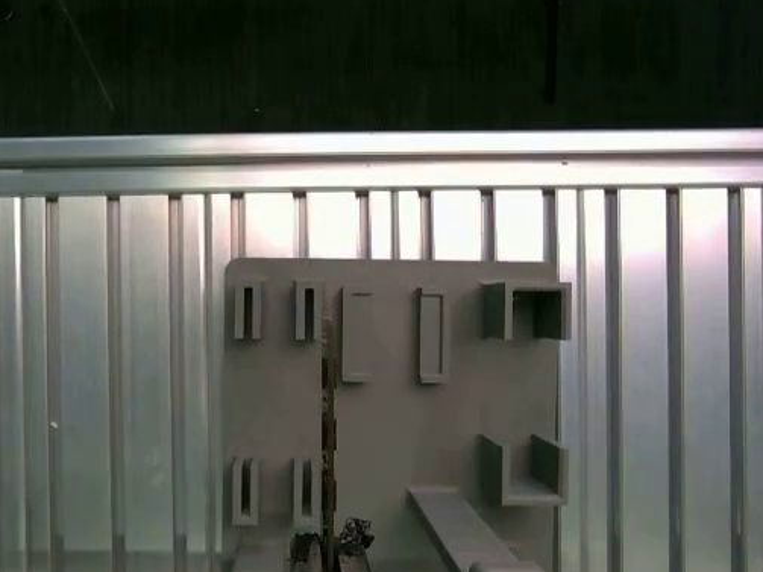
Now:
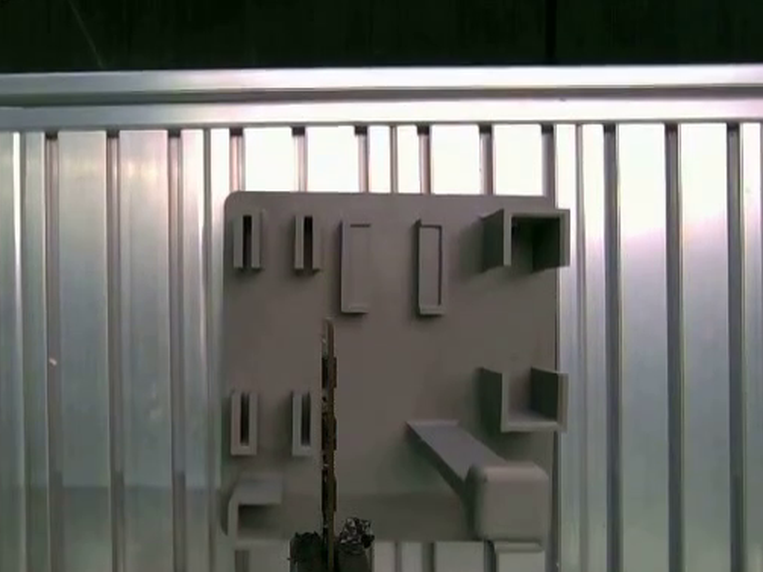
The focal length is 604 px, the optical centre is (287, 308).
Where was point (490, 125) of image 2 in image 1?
[492, 189]
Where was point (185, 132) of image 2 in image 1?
[186, 197]
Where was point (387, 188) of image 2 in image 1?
[388, 254]
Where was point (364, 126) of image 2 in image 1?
[365, 191]
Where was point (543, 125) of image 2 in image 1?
[545, 189]
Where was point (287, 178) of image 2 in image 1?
[288, 242]
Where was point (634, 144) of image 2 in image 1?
[636, 210]
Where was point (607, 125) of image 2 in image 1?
[608, 189]
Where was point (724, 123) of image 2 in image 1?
[725, 188]
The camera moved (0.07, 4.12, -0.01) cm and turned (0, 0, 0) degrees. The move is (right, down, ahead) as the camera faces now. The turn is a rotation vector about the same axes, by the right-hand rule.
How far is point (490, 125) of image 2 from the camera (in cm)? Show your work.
Match in image 1: (492, 189)
Lens distortion: small
Without the rotation = (492, 189) rotated by (0, 0, 0) degrees = (492, 189)
Parallax in y = 189 − 125 = 64 px
Pixels from centre = 189 − 308 = -119 px
Depth = (focal length × move down − pixels from centre × move ahead) ÷ parallax = (604 × 4.12 − (-119) × (-0.01)) ÷ 64 = (2488.48 − 1.19) ÷ 64 = 2487.29 ÷ 64 = 38.9 cm
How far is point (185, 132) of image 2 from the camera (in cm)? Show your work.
Match in image 1: (186, 197)
Lens distortion: small
Without the rotation = (186, 197) rotated by (0, 0, 0) degrees = (186, 197)
Parallax in y = 197 − 132 = 65 px
Pixels from centre = 197 − 308 = -111 px
Depth = (focal length × move down − pixels from centre × move ahead) ÷ parallax = (604 × 4.12 − (-111) × (-0.01)) ÷ 65 = (2488.48 − 1.11) ÷ 65 = 2487.37 ÷ 65 = 38.3 cm
